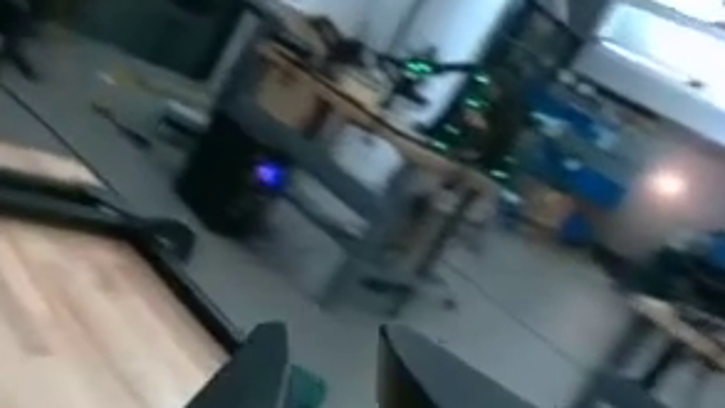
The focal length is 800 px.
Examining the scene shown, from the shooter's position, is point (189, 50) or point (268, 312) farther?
point (189, 50)

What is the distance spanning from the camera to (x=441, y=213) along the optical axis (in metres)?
3.955

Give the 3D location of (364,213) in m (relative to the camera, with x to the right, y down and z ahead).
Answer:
(0.000, 0.047, 3.726)

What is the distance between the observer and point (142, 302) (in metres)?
0.701

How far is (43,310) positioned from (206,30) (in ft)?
16.367

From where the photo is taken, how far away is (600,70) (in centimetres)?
529.1

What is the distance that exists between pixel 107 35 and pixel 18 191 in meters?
4.700

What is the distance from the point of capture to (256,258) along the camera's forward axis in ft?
12.532

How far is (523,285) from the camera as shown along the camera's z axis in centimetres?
528.2

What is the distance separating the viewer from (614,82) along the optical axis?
524.1 centimetres

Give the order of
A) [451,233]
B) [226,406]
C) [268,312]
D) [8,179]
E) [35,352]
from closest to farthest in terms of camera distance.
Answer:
[226,406], [35,352], [8,179], [268,312], [451,233]

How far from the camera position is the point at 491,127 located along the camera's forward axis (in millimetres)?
3834

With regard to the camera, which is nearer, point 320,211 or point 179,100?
point 320,211

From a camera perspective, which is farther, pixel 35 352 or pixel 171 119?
pixel 171 119

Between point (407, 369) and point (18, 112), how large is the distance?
4.078 metres

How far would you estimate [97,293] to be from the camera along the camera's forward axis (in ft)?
2.213

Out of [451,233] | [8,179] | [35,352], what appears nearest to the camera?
[35,352]

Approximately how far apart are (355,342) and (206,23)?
9.016ft

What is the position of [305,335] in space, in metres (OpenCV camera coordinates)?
(-0.243, 0.543, 3.314)

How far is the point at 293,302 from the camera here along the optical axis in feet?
11.681

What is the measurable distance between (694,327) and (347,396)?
1224 millimetres

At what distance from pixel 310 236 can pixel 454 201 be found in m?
0.741

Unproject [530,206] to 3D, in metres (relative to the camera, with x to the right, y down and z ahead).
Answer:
(1.086, 0.020, 5.442)
